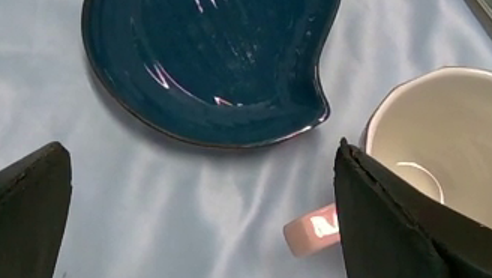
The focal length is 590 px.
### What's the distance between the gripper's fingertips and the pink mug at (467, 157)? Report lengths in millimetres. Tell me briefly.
189 millimeters, roughly.

